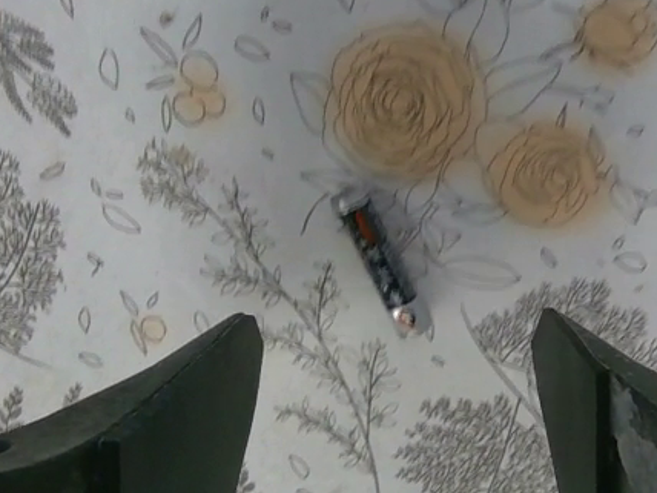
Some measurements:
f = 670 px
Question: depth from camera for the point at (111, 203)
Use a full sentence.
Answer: The distance between the lens and the point at (111, 203) is 0.183 m.

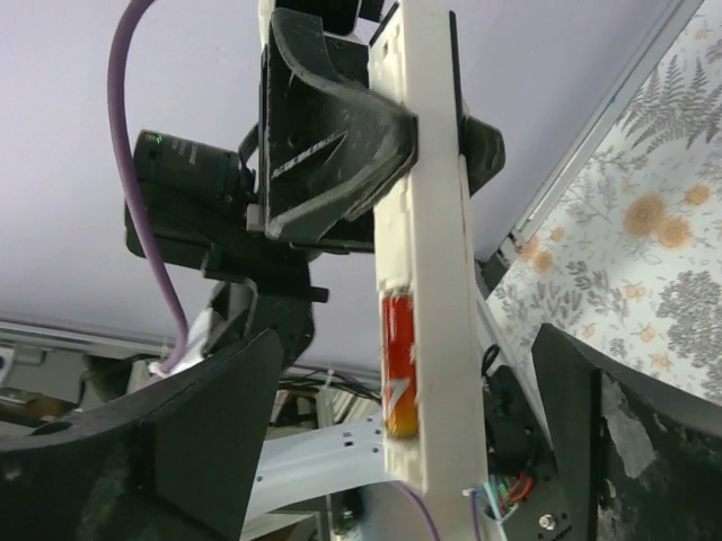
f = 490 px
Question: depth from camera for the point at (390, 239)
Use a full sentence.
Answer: The distance between the lens and the point at (390, 239) is 0.155 m.

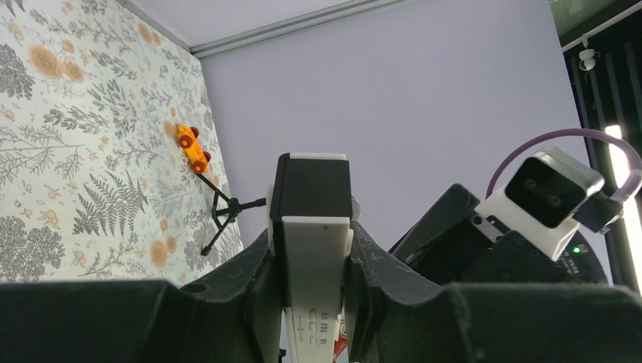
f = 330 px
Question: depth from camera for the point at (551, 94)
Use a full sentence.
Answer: The distance between the lens and the point at (551, 94) is 0.830 m.

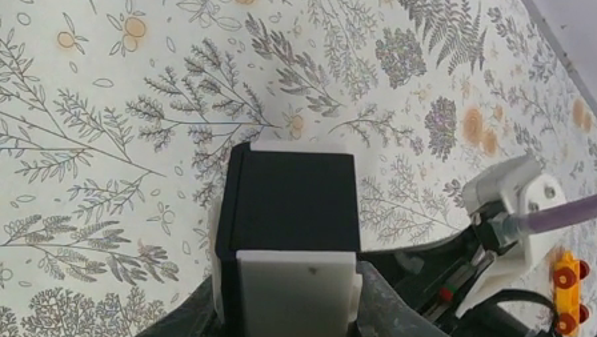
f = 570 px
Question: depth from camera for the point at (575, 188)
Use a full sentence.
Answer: The distance between the lens and the point at (575, 188) is 0.808 m.

